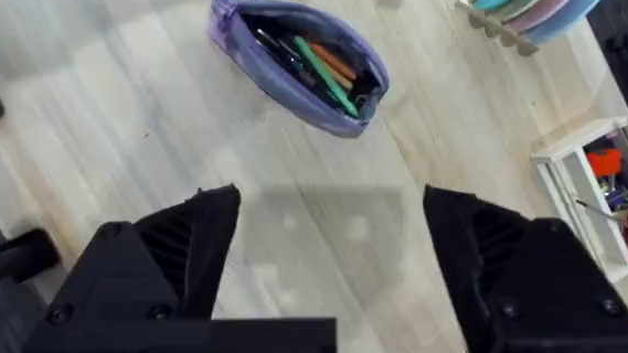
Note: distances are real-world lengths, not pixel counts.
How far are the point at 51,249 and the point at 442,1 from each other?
0.554m

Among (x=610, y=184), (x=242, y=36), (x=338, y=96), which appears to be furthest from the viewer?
(x=610, y=184)

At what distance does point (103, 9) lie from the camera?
1.547 ft

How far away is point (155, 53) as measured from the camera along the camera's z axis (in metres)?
0.478

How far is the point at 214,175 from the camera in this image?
48.9 centimetres

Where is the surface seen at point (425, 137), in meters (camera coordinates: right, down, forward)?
(0.143, -0.050, 0.511)

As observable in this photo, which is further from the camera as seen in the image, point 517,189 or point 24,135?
point 517,189

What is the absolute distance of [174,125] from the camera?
483 mm

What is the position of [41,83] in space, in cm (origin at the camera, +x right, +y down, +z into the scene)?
(-30.9, -10.6, 46.9)

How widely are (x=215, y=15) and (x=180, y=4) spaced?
80 millimetres

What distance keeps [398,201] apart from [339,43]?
8.19 inches

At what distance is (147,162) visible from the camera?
0.482 m

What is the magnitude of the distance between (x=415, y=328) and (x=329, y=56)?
0.357 meters

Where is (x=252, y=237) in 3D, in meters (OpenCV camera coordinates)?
(-0.075, 0.074, 0.496)

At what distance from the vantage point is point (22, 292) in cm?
125.7

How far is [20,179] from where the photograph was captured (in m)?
0.471

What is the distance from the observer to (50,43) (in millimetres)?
468

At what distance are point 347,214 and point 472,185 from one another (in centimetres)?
17.0

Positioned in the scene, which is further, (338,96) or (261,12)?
(338,96)

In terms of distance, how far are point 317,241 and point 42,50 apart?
1.266 ft

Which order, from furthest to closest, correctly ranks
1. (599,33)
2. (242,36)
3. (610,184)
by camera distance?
1. (599,33)
2. (610,184)
3. (242,36)

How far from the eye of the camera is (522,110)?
0.521 m

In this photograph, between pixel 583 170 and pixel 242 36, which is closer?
pixel 242 36
